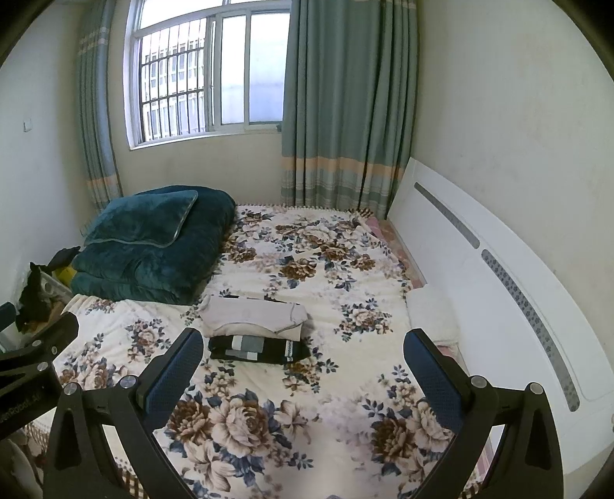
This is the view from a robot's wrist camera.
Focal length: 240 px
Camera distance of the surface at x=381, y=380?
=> 65.0cm
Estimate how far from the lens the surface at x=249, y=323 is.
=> 67.0cm
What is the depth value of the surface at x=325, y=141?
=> 145.6cm
